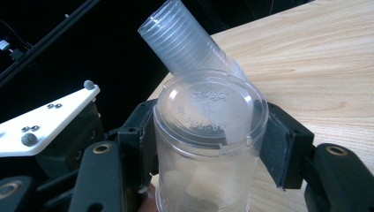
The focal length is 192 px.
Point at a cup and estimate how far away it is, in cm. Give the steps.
Location: (209, 119)
Endpoints: (156, 141), (261, 141)
Span in pixels = 261 - 156 = 105 px
Actual span ~ 4.8 cm
Depth = focal length * actual span / span in pixels = 192 * 4.8 / 105 = 8.8 cm
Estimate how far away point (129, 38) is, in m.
1.157
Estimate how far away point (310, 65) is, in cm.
26.5
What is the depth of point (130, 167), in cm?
7.9
